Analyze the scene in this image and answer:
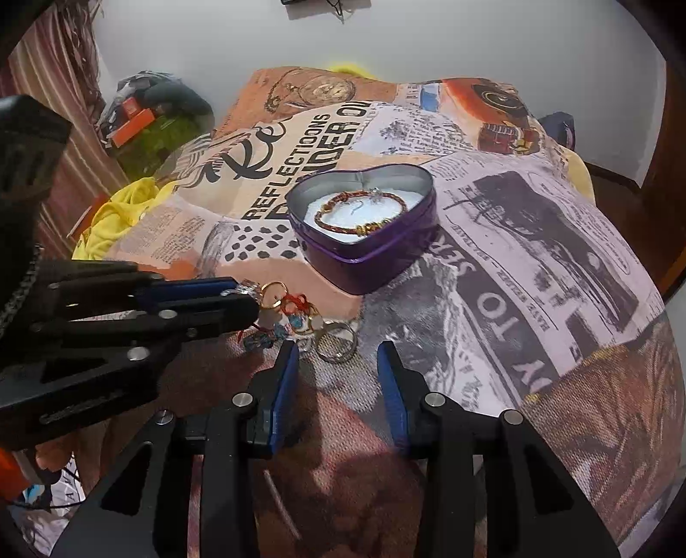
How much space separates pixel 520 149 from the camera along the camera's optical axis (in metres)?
0.283

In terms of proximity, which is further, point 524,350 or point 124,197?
point 124,197

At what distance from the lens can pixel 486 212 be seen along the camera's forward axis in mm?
177

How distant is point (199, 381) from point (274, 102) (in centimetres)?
60.2

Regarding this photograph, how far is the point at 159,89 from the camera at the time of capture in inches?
38.31

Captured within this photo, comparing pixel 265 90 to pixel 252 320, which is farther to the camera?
pixel 265 90

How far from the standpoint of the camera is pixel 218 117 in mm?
1376

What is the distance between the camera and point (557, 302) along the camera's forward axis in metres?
0.112

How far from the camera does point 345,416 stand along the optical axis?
0.108m

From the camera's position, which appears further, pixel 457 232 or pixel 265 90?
pixel 265 90

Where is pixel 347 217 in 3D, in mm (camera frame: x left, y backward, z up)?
(-3, -167, 39)

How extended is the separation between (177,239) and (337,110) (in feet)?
0.923

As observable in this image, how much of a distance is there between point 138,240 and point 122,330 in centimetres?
17.4

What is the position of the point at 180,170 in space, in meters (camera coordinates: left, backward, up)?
(0.646, -0.865, 0.440)

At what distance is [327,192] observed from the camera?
0.194m

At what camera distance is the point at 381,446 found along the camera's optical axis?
0.096 metres

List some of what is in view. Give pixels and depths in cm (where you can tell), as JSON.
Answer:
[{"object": "red-gold braided bracelet", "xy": [360, 212]}, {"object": "purple heart-shaped tin", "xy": [386, 254], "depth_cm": 13.6}, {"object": "plain silver ring", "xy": [338, 344]}]

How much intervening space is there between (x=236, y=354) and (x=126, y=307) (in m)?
0.068
